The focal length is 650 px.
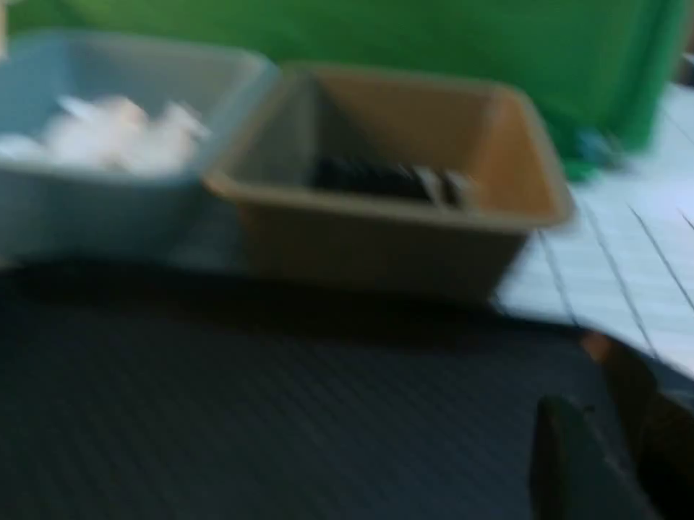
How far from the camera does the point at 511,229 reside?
38.3 cm

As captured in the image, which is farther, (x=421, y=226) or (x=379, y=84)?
(x=379, y=84)

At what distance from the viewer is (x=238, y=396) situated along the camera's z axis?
35.5cm

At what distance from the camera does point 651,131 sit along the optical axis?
0.680 m

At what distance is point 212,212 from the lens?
1.768 ft

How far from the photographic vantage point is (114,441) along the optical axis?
321 mm

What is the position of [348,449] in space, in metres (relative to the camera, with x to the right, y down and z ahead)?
(0.001, 0.095, 0.327)

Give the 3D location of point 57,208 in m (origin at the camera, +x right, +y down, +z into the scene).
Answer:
(-0.184, -0.033, 0.429)

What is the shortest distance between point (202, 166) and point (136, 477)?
19.4cm

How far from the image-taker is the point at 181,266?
446 millimetres

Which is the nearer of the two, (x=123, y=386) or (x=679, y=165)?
(x=123, y=386)

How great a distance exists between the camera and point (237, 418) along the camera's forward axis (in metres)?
0.339

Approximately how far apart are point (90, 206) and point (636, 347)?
35.0cm

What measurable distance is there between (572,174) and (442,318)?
0.314 metres

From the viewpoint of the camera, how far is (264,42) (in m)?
0.654

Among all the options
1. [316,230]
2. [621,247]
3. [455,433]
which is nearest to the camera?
[455,433]

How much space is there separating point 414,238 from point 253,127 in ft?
0.495

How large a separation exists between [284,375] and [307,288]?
0.290ft

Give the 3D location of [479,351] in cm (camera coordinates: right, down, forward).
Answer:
(8.3, 5.7, 40.6)

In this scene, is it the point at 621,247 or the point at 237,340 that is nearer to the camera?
the point at 237,340

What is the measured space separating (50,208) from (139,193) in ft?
0.211

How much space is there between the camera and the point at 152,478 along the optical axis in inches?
11.91

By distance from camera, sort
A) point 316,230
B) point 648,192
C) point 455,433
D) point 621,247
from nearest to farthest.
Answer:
point 455,433 < point 316,230 < point 621,247 < point 648,192
